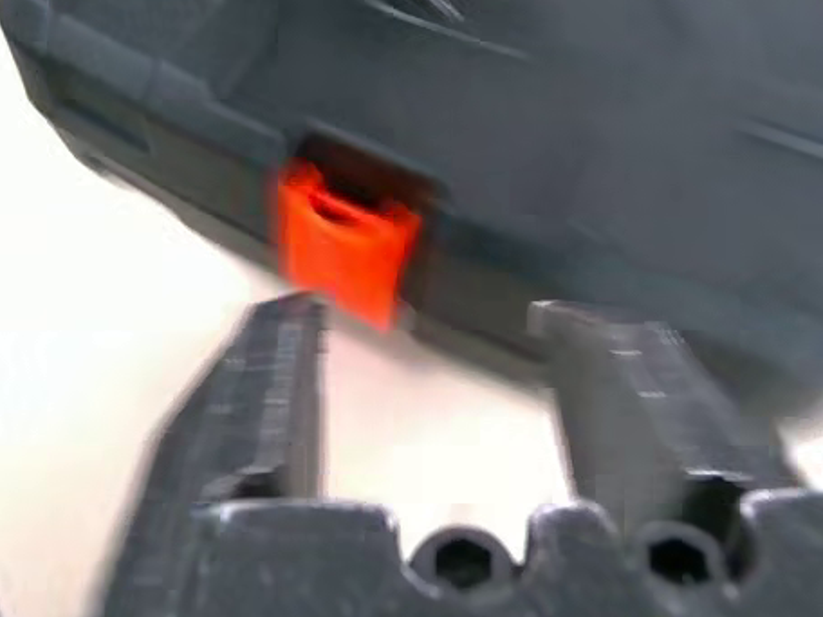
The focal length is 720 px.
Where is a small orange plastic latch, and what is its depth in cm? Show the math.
Pixel: (343, 248)
Endpoints: (281, 218), (401, 271)
Span in the image = sqrt((401 - 281)^2 + (271 - 218)^2) = 131 px
Real span: about 2.9 cm
Depth = focal length * real span / span in the image = 720 * 2.9 / 131 = 15.9 cm
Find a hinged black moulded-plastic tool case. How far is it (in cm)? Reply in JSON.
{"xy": [459, 94], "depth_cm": 13.3}
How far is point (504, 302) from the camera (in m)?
0.138
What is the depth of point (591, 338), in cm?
10.0
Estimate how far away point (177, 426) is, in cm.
7.0
